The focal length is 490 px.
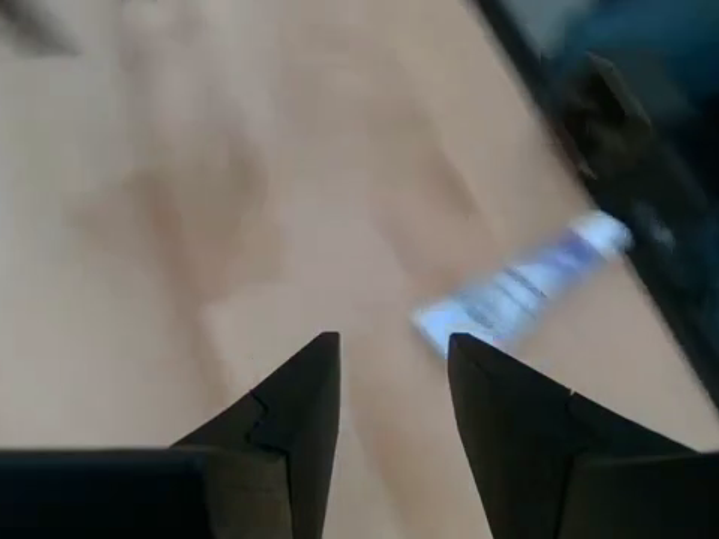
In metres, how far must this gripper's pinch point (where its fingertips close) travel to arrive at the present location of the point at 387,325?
0.12

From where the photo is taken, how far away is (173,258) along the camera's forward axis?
22.9 centimetres

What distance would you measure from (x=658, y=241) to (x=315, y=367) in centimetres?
21.1

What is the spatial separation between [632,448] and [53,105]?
0.972ft

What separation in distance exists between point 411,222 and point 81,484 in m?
0.22

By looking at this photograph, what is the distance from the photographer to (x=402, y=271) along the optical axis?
23.3 centimetres

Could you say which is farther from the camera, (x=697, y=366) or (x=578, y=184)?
(x=578, y=184)

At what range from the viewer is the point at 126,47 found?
26.8 cm

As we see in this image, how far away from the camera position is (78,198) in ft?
0.78

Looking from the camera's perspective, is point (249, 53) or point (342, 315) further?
point (249, 53)

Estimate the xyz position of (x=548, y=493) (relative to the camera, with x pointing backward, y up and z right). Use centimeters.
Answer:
(-6.3, -2.9, 2.5)

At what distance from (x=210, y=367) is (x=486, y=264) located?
0.452ft

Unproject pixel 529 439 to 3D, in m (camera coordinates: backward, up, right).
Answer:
(-0.067, -0.024, 0.024)

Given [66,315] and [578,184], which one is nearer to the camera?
[66,315]

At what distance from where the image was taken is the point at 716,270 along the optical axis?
22.9cm

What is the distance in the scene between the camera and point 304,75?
0.27 metres

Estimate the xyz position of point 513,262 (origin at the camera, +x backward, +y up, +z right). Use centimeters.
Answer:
(-23.8, 0.3, 7.5)

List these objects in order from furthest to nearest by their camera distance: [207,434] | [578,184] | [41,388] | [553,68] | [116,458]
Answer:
[553,68] > [578,184] > [41,388] > [207,434] > [116,458]

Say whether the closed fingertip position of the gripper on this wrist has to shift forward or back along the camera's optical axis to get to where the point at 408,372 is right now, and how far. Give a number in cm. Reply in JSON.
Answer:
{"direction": "forward", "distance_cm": 10.8}

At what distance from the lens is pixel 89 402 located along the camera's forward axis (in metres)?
0.20

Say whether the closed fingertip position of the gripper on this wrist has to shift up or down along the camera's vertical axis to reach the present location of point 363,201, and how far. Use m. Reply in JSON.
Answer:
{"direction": "up", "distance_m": 0.054}

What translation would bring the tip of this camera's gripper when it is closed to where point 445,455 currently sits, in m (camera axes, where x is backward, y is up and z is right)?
(-0.097, -0.060, 0.028)

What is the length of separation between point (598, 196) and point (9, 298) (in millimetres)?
286

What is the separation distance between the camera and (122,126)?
0.25 m

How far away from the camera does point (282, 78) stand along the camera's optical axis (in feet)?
0.88

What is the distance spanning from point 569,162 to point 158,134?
0.707 feet

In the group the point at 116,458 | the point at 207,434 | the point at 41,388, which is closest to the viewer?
the point at 116,458
